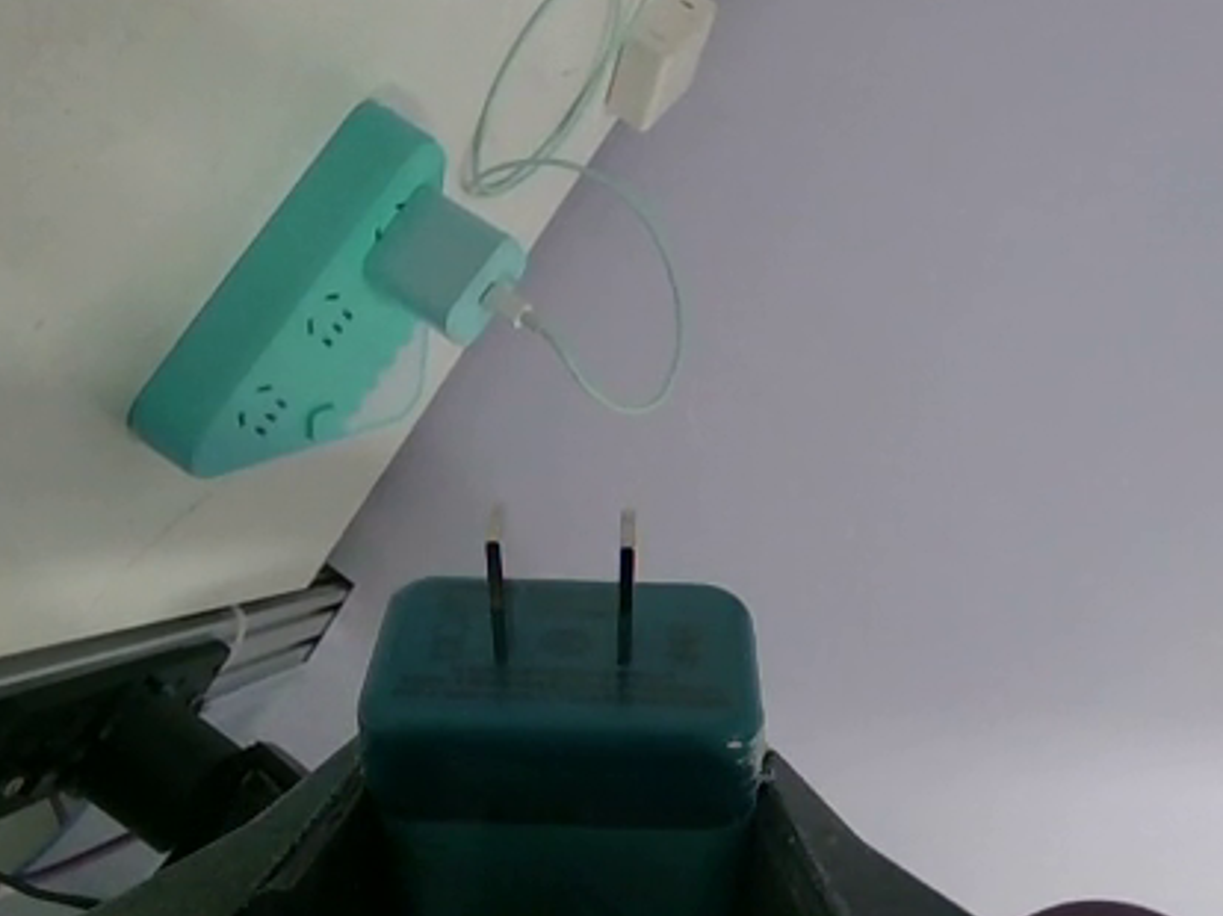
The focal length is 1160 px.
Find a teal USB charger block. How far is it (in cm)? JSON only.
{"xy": [559, 719], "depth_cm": 11.1}
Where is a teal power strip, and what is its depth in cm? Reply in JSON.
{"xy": [288, 338], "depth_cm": 41.2}
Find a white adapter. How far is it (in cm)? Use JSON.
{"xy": [453, 261], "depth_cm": 41.4}
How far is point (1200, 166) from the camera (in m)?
0.74
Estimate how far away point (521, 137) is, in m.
0.58
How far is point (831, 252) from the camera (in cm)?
77.0
